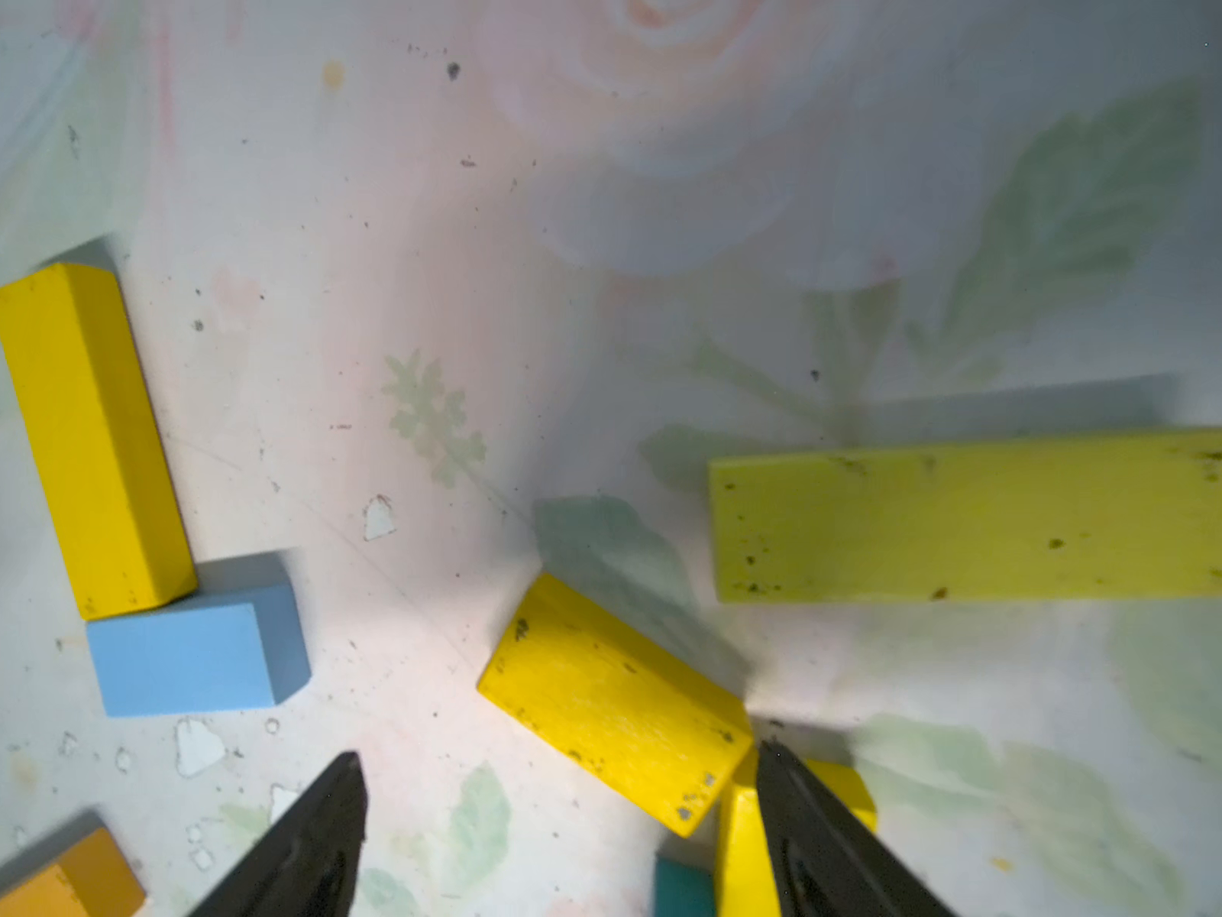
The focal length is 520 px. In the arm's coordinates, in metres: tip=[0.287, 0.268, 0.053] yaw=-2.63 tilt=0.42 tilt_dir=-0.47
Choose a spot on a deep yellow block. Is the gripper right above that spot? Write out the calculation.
Deep yellow block: pixel (589, 685)
Going straight down, the gripper lands at: (574, 689)
Error right in the image ~ 0.004 m
Error up in the image ~ 0.001 m
Image right, in the arm's axes = (cos(yaw), sin(yaw)) = (cos(-2.63), sin(-2.63)) = (-0.872, -0.490)
Image up, in the arm's axes = (-sin(yaw), cos(yaw)) = (0.490, -0.872)
Move = error right * image right + error up * image up = 0.004 * (-0.872, -0.490) + 0.001 * (0.490, -0.872) = (-0.003, -0.003) m
Target = tip + move = (0.287, 0.268) + (-0.003, -0.003) = (0.284, 0.265) m
Distance to move = sqrt((-0.003)**2 + (-0.003)**2) = 0.004 m
Lined up (within 0.02 m)? 0.004 < 0.02, so yes
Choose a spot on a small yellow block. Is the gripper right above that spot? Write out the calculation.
Small yellow block: pixel (742, 854)
Going straight down, the gripper lands at: (574, 689)
Error right in the image ~ 0.040 m
Error up in the image ~ -0.034 m
Image right, in the arm's axes = (cos(yaw), sin(yaw)) = (cos(-2.63), sin(-2.63)) = (-0.872, -0.490)
Image up, in the arm's axes = (-sin(yaw), cos(yaw)) = (0.490, -0.872)
Move = error right * image right + error up * image up = 0.040 * (-0.872, -0.490) + (-0.034) * (0.490, -0.872) = (-0.052, 0.010) m
Target = tip + move = (0.287, 0.268) + (-0.052, 0.010) = (0.235, 0.278) m
Distance to move = sqrt((-0.052)**2 + 0.010**2) = 0.053 m
Lined up (within 0.02 m)? 0.053 >= 0.02, so no
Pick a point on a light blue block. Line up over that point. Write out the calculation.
Light blue block: pixel (213, 654)
Going straight down, the gripper lands at: (574, 689)
Error right in the image ~ -0.100 m
Error up in the image ~ -0.003 m
Image right, in the arm's axes = (cos(yaw), sin(yaw)) = (cos(-2.63), sin(-2.63)) = (-0.872, -0.490)
Image up, in the arm's axes = (-sin(yaw), cos(yaw)) = (0.490, -0.872)
Move = error right * image right + error up * image up = -0.100 * (-0.872, -0.490) + (-0.003) * (0.490, -0.872) = (0.086, 0.052) m
Target = tip + move = (0.287, 0.268) + (0.086, 0.052) = (0.373, 0.320) m
Distance to move = sqrt(0.086**2 + 0.052**2) = 0.100 m
Already lined up (within 0.02 m)? 0.100 >= 0.02, so no
